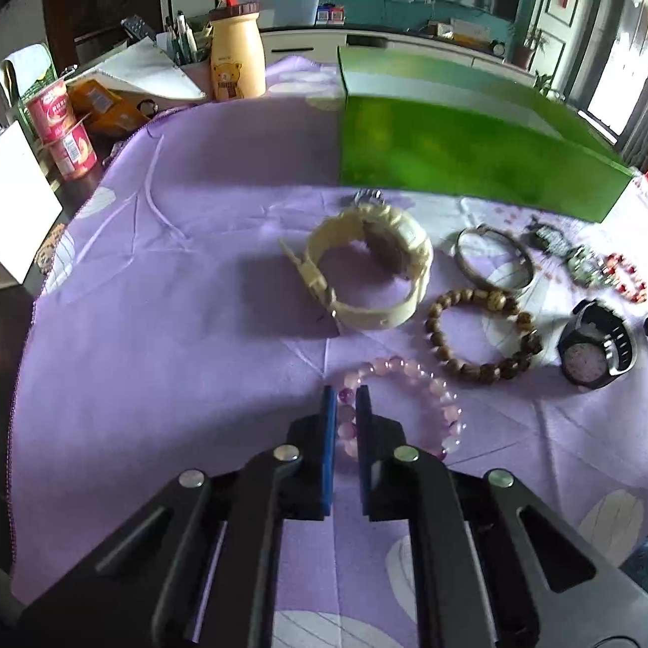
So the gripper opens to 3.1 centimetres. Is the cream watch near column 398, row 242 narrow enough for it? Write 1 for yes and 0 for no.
0
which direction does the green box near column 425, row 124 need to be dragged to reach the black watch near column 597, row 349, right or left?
right
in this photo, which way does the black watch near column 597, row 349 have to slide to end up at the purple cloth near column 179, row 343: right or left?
left
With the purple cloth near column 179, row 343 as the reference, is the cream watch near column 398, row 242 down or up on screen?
up
